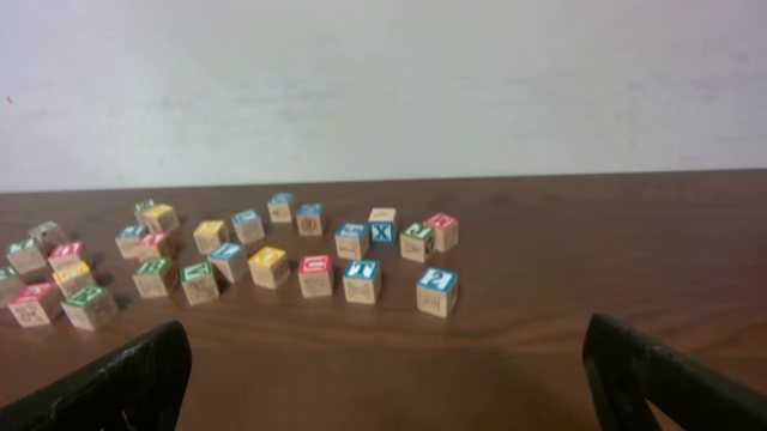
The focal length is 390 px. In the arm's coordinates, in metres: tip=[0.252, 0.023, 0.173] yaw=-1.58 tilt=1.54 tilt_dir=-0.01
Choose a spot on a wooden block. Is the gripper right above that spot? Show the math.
Wooden block: pixel (363, 269)
Spot straight below the gripper: below the image
Offset right in the image ~ -0.030 m
Offset up in the image ~ 0.246 m
Image right, in the arm's axes = (cos(yaw), sin(yaw)) = (cos(-1.58), sin(-1.58)) = (-0.009, -1.000)
Image up, in the arm's axes = (-sin(yaw), cos(yaw)) = (1.000, -0.009)
Move = offset right * image right + offset up * image up = -0.030 * (-0.009, -1.000) + 0.246 * (1.000, -0.009) = (0.246, 0.028) m
Target = tip + move = (0.252, 0.023) + (0.246, 0.028) = (0.498, 0.051) m
Length of the move = sqrt(0.246**2 + 0.028**2) = 0.248 m
Lined up (within 0.02 m)? 0.248 >= 0.02, so no
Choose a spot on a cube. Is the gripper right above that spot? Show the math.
Cube: pixel (438, 281)
Spot straight below the gripper: below the image
Offset right in the image ~ 0.039 m
Offset up in the image ~ 0.220 m
Image right, in the arm's axes = (cos(yaw), sin(yaw)) = (cos(-1.58), sin(-1.58)) = (-0.009, -1.000)
Image up, in the arm's axes = (-sin(yaw), cos(yaw)) = (1.000, -0.009)
Move = offset right * image right + offset up * image up = 0.039 * (-0.009, -1.000) + 0.220 * (1.000, -0.009) = (0.220, -0.041) m
Target = tip + move = (0.252, 0.023) + (0.220, -0.041) = (0.472, -0.018) m
Length of the move = sqrt(0.220**2 + (-0.041)**2) = 0.224 m
Lined up (within 0.02 m)? 0.224 >= 0.02, so no
